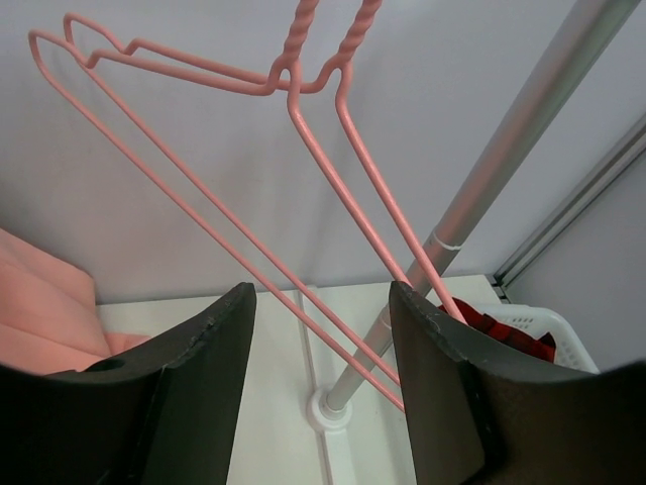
Q: The fabric near (x=50, y=325): still ahead of the fingertips after they advance 0.2 meters in the direction they face?
A: no
Q: Does reaching the fabric near (x=50, y=325) mean moving the hand left or right?
A: left
